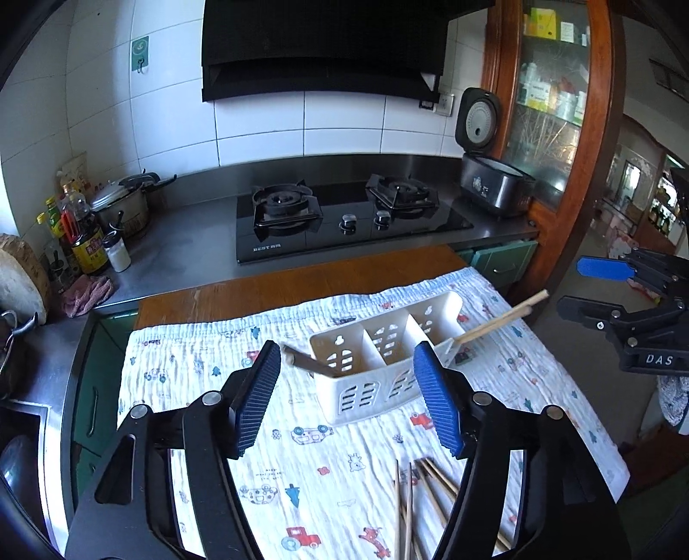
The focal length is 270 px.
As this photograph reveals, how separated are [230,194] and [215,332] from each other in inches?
26.47

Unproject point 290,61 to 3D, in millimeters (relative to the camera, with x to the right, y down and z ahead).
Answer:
(-191, -723, 654)

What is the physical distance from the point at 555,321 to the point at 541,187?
817 mm

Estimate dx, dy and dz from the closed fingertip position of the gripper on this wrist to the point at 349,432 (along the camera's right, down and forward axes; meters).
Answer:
(0.002, 0.172, 0.183)

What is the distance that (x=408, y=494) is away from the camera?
0.787 feet

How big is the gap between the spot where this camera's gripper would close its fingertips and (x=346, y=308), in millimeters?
357

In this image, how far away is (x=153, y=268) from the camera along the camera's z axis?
56.9 centimetres

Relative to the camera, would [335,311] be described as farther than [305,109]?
No

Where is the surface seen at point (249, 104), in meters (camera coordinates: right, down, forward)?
(-0.346, -0.614, 0.744)

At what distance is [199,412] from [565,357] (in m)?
1.78

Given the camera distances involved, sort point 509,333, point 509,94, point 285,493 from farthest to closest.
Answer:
point 509,94, point 509,333, point 285,493

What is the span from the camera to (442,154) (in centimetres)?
113.7

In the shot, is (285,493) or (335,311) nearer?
(285,493)

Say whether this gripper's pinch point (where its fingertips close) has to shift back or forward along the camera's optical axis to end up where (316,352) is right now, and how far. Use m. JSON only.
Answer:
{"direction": "forward", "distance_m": 0.140}

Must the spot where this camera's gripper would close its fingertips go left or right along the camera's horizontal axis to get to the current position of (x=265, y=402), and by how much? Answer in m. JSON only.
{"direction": "left", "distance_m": 0.031}

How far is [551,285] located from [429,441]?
1.13 meters

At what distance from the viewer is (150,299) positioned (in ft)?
1.56

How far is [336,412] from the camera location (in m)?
0.29

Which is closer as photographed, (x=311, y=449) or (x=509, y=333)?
(x=311, y=449)

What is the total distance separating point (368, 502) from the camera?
0.24 meters

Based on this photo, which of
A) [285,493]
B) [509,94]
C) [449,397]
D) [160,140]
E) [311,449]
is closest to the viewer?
[449,397]

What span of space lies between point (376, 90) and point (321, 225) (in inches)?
22.58

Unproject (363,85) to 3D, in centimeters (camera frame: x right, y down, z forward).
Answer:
(5.7, -70.2, 78.0)

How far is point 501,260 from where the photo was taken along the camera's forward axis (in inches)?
33.49

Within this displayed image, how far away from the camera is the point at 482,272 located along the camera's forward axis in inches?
33.51

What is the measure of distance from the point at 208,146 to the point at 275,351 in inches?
38.27

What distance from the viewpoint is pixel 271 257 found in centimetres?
62.9
